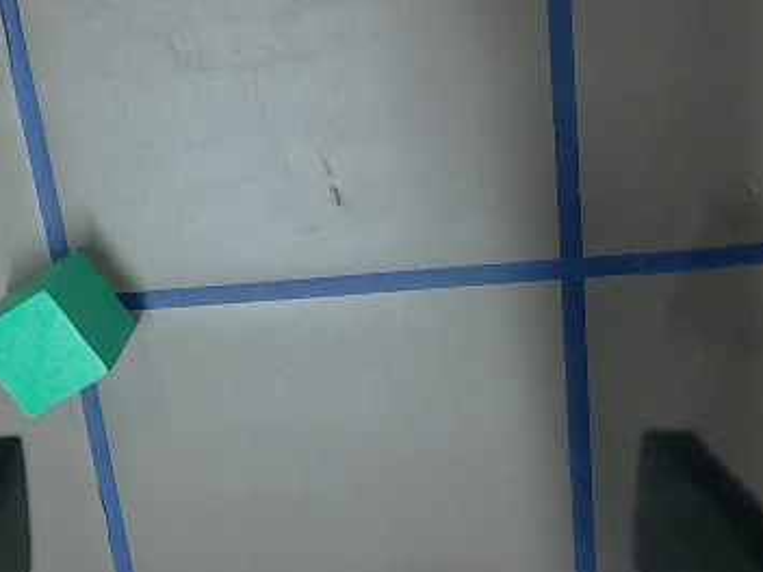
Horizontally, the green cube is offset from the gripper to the left.
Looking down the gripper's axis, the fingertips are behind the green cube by 27.5cm.
